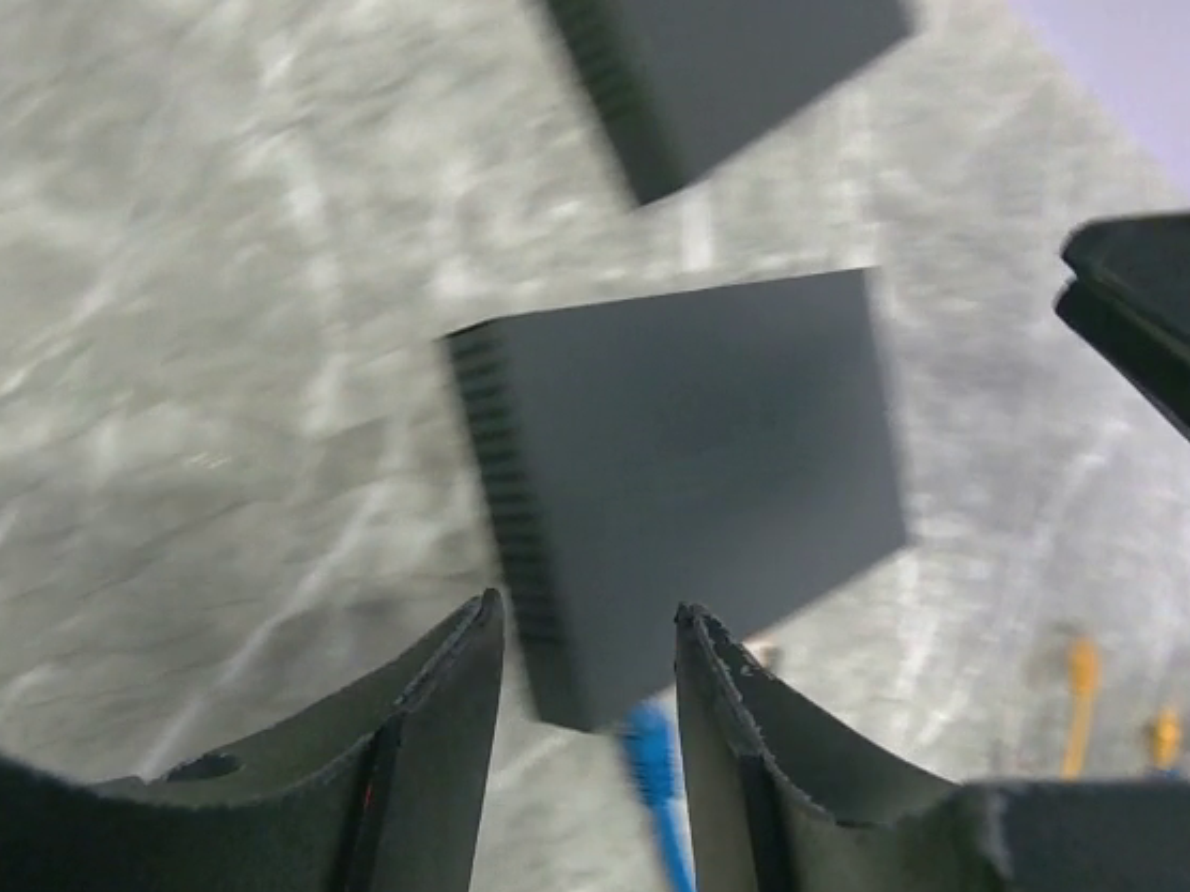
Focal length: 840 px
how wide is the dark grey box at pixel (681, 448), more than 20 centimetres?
No.
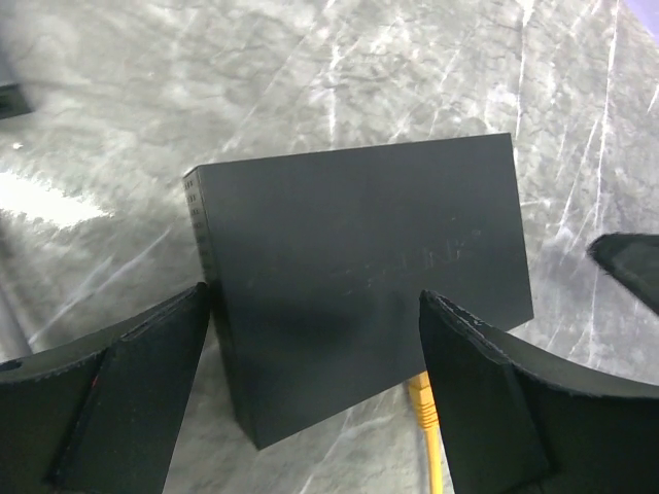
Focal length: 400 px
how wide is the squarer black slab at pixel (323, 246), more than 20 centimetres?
No.
